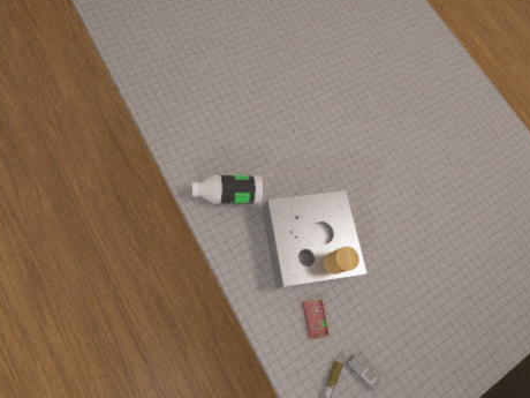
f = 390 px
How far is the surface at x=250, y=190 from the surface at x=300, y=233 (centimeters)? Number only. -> 13.1
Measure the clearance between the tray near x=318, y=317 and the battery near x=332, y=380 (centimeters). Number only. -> 4.5
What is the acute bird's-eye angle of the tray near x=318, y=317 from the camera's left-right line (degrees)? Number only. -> 81
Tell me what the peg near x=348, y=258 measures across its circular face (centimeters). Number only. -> 4.4
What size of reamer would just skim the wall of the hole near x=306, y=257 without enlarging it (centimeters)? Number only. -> 3.4
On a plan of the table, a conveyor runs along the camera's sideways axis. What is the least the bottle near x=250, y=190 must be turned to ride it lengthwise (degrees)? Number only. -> 3
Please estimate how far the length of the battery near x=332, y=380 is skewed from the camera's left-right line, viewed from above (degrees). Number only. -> 63
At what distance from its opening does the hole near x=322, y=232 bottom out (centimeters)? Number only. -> 1.8
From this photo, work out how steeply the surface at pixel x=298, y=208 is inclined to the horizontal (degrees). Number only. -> 0
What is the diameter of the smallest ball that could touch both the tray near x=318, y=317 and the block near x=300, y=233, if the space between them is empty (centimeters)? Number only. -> 3.1
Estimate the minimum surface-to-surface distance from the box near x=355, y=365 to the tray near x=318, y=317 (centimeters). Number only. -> 6.0
